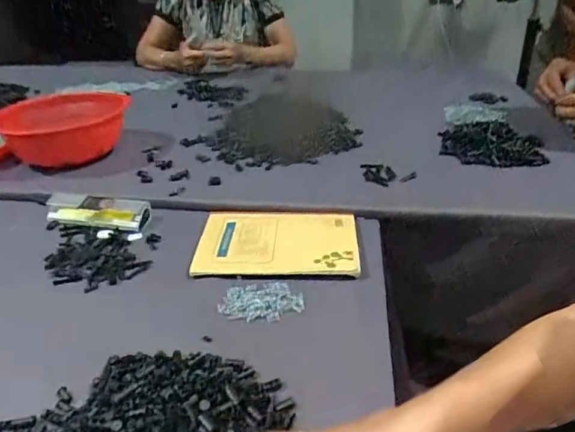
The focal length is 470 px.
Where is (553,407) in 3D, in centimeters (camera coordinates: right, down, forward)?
(19.0, 13.6, 33.2)

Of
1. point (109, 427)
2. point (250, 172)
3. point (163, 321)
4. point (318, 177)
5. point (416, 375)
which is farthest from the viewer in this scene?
point (318, 177)

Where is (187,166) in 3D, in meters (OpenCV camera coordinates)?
(-0.180, -0.088, 0.837)

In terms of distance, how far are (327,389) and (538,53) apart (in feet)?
8.309

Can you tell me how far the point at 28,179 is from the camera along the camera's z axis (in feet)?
2.701

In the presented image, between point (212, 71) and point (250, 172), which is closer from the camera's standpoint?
point (250, 172)

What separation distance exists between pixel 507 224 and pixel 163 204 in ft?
1.682

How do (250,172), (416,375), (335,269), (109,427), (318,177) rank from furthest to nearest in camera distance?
(318,177), (250,172), (416,375), (335,269), (109,427)

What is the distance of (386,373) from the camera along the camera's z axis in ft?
1.901

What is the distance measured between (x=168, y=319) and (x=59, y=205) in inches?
9.54

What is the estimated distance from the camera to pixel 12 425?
40.4 centimetres

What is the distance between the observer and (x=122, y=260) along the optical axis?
0.619 meters

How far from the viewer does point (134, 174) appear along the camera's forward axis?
79.5 cm

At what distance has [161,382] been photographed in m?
0.410

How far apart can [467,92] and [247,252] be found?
7.676 feet

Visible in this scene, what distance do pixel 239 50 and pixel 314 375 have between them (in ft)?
3.929

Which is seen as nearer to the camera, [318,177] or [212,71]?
[318,177]

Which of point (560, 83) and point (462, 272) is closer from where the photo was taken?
point (462, 272)

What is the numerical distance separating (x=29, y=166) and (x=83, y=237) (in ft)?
0.940

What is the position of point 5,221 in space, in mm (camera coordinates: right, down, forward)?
(-438, 9, 724)

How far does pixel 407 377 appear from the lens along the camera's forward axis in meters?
0.674

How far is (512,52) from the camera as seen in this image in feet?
8.095

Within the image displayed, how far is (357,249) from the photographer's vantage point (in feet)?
1.961
